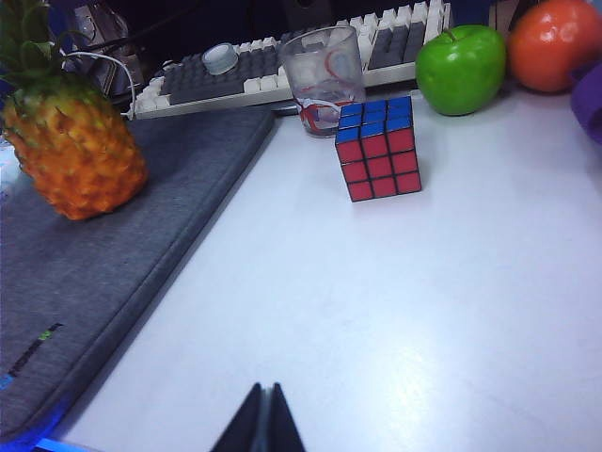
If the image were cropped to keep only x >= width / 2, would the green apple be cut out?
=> no
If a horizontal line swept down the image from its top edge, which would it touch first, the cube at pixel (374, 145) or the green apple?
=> the green apple
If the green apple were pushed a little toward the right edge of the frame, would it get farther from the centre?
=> yes
